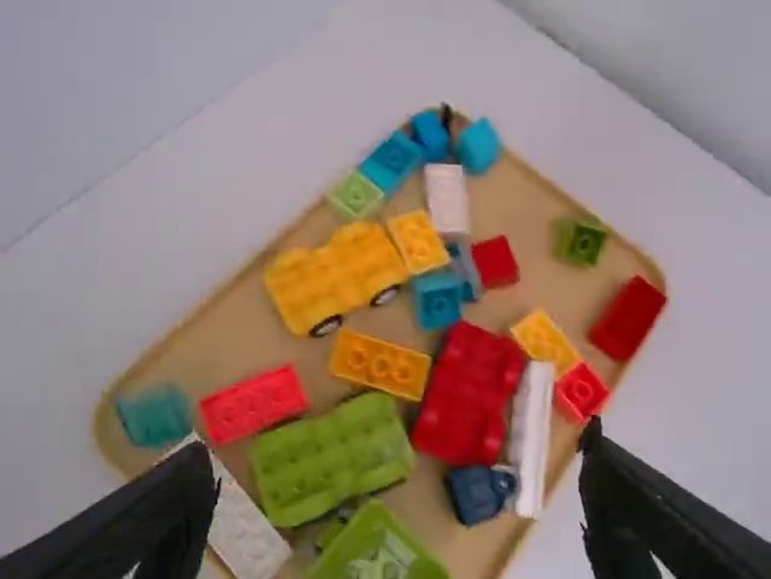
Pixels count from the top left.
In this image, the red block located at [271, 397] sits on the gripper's left.
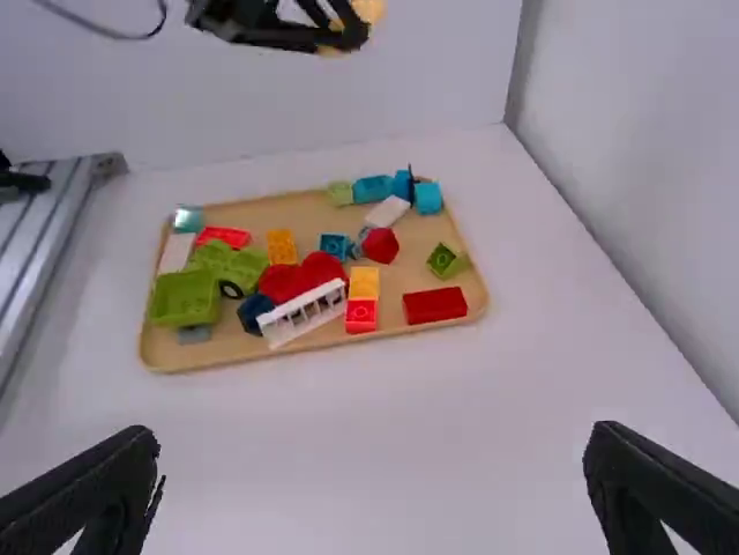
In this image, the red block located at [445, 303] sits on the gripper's right.
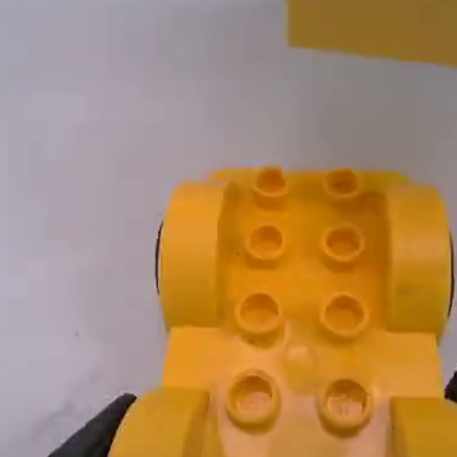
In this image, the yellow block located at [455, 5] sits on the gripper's right.
